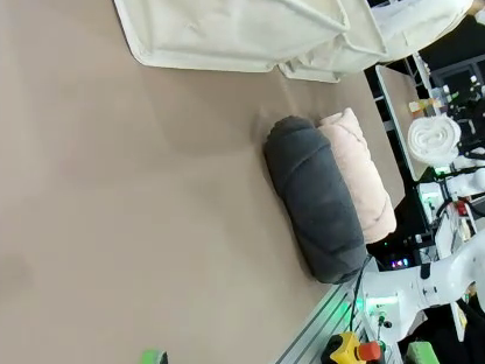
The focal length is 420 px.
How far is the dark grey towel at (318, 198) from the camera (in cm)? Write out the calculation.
Physical size ≈ 7.7 cm
Opposite edges: (288, 210), (347, 187)
Apparent size = √((347 - 288)² + (210 - 187)²) = 63 px
Distance from the camera = focal length × physical size / apparent size = 420 × 7.7 / 63 = 51.3 cm
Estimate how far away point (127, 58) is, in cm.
33.9
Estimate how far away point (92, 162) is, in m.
0.287
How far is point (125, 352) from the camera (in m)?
0.274
